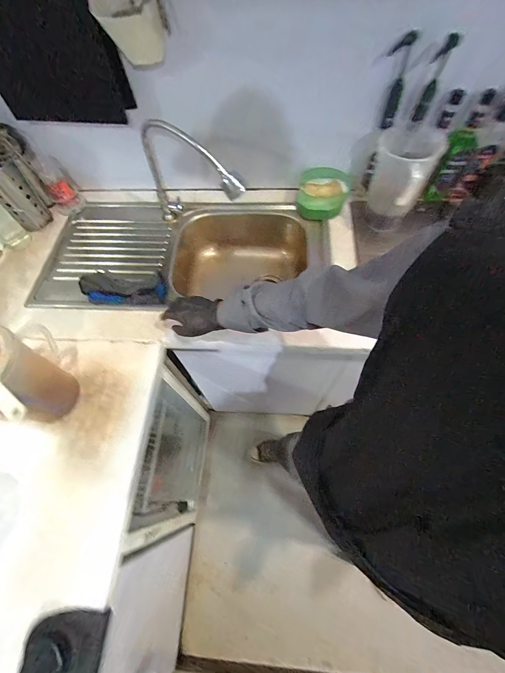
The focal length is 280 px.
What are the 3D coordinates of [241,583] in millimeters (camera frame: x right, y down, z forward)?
(-53, 1085, 1199)

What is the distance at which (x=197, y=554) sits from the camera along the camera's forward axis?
3.978 feet

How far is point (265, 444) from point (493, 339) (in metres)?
1.21

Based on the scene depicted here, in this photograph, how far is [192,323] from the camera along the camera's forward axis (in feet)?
1.99

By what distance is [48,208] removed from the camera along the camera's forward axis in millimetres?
950

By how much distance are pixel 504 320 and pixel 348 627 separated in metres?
1.49

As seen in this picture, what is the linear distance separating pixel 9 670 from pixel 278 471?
3.680ft

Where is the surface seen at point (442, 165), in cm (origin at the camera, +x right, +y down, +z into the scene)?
(52.4, -47.1, 79.8)

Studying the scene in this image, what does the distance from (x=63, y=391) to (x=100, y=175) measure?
0.76 meters

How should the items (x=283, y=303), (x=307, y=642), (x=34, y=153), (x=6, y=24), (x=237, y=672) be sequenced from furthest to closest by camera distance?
(x=307, y=642) > (x=237, y=672) > (x=34, y=153) > (x=6, y=24) > (x=283, y=303)

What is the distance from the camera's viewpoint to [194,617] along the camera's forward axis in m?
1.08

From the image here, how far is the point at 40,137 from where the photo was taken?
85.2cm

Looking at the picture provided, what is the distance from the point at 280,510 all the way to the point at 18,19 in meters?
1.84

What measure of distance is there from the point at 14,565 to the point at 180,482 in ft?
2.60

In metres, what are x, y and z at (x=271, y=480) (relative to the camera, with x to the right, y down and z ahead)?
(0.093, 0.743, 1.426)

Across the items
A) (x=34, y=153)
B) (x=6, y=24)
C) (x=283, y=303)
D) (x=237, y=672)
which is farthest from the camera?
(x=237, y=672)

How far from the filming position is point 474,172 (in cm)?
79.9

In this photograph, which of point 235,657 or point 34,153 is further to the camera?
point 235,657

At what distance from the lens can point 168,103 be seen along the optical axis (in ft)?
2.77

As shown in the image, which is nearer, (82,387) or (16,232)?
(82,387)

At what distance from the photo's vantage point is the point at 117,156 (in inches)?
35.40

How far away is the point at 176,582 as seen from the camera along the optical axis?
1122 millimetres
